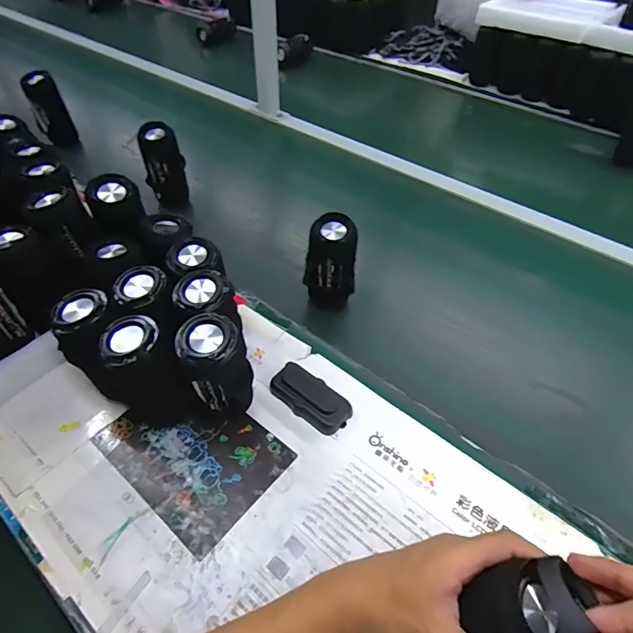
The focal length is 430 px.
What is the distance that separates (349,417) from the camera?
53.4cm

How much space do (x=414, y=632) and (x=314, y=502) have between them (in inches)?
7.25

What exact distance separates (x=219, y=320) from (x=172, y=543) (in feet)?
0.762

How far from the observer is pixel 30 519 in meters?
0.457

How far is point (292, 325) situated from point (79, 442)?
304mm

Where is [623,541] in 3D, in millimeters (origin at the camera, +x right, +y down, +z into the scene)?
(318, 233, 447)

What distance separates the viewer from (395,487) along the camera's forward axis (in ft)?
1.574

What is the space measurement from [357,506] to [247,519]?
0.118 metres

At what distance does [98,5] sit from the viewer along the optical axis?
202.3 cm

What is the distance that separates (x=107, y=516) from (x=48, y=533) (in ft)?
0.198

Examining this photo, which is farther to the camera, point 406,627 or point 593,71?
point 593,71

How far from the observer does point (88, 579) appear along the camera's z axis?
0.417m

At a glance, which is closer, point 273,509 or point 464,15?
point 273,509

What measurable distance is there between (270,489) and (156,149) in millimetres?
614

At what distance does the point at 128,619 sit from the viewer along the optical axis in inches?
15.63

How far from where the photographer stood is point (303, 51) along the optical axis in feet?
4.798

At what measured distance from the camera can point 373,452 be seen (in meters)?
0.508

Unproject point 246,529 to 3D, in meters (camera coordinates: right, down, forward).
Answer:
(-0.073, 0.223, 0.451)

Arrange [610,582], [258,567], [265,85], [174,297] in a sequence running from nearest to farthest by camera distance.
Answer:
[610,582] → [258,567] → [174,297] → [265,85]

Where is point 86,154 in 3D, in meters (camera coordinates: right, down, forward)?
(-0.568, -0.401, 1.069)

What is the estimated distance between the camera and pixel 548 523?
456 mm

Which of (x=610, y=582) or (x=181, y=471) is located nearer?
(x=610, y=582)

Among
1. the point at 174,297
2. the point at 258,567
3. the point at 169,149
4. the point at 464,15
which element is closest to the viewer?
the point at 258,567
